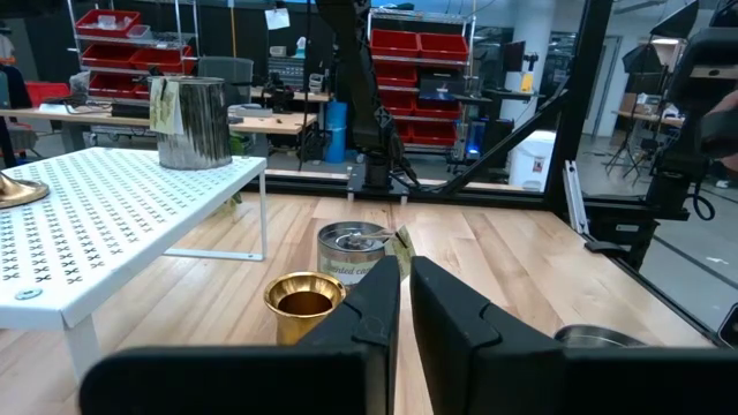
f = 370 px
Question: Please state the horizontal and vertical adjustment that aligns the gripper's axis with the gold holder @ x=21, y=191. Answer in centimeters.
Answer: Shift 28.2 cm left and 2.8 cm down.

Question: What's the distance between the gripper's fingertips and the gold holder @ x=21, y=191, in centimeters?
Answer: I estimate 33.3 cm.

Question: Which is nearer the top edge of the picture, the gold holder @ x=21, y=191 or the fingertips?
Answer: The gold holder @ x=21, y=191 is nearer the top of the picture than the fingertips.

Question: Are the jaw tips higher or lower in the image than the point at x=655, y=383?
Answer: In the image, the jaw tips appear higher than the point at x=655, y=383.

